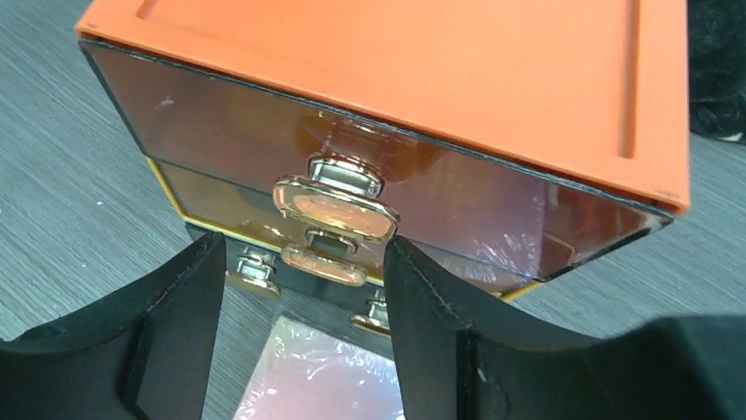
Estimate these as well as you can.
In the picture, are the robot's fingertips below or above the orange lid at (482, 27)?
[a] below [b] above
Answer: a
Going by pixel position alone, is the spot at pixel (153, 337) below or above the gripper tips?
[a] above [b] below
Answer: b
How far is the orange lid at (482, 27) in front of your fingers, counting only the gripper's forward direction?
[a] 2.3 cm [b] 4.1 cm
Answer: b
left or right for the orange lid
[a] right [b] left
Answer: a
